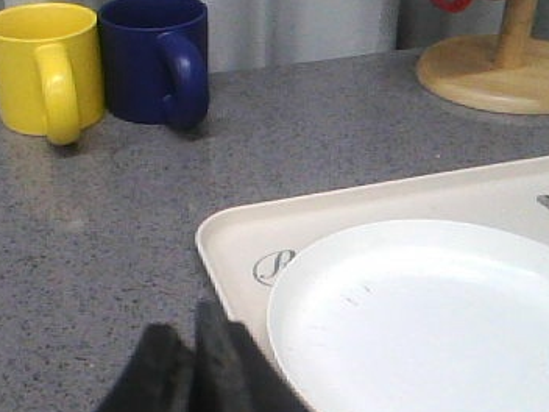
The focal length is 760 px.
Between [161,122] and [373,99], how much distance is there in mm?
180

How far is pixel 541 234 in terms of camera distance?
19.24 inches

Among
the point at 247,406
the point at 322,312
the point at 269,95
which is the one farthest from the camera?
the point at 269,95

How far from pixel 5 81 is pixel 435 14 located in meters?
0.411

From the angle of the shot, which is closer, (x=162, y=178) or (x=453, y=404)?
(x=453, y=404)

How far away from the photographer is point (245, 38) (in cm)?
70.5

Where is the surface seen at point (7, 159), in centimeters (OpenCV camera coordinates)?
(-20.0, -3.5, 55.7)

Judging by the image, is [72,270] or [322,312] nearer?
[322,312]

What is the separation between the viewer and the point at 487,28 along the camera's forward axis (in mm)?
768

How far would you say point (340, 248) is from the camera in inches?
17.61

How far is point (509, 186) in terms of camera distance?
53.4 centimetres

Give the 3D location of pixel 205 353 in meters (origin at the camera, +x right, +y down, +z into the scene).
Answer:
(-0.010, 0.021, 0.108)

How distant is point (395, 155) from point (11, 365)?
31.6cm

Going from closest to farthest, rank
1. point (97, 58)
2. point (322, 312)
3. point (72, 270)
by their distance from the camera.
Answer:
1. point (322, 312)
2. point (72, 270)
3. point (97, 58)

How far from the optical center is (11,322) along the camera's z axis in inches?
15.99

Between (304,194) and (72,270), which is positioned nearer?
(72,270)

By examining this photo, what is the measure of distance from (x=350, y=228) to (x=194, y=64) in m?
0.182

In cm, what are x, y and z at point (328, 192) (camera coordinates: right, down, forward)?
(3.4, -0.9, 50.1)

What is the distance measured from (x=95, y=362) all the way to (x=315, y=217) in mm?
179

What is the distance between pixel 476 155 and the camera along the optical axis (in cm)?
57.4

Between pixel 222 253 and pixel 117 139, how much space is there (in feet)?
0.565

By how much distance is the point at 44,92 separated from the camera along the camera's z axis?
53.3 cm

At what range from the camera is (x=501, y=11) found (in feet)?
2.493
